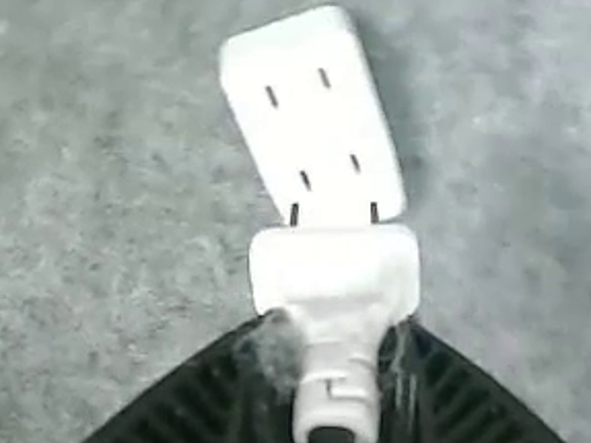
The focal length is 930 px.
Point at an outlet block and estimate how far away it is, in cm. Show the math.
Pixel: (314, 118)
Edges: (248, 149), (379, 105)
Size in pixels = √((379 − 248)² + (149 − 105)²) = 138 px
Actual size ≈ 3.1 cm
Distance = focal length × actual size / size in pixels = 930 × 3.1 / 138 = 20.9 cm
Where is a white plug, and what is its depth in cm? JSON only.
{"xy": [332, 273], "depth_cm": 12.8}
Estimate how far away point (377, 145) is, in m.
0.211
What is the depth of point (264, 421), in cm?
11.6
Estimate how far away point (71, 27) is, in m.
0.216
